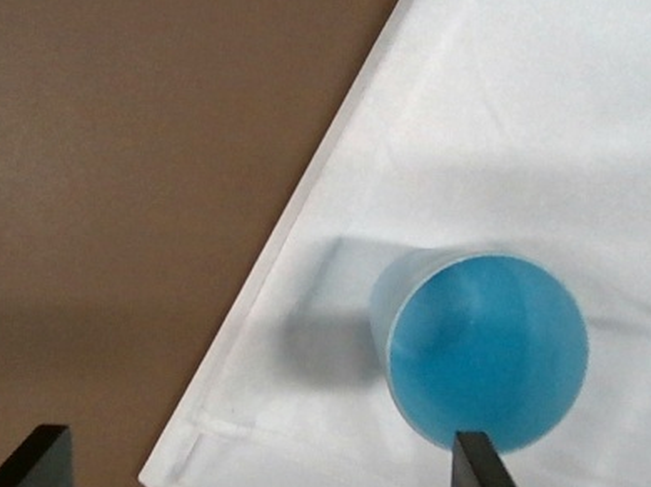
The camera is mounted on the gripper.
Is the cup seen at 486,347 at less than 13 centimetres from the camera?
no
is the surface at 134,481 behind the surface at 508,436 depth-wise
yes
Tell me the distance from the viewpoint to the surface at 600,302.
33.3 centimetres
The surface at 131,195 — depth?
29.8 centimetres
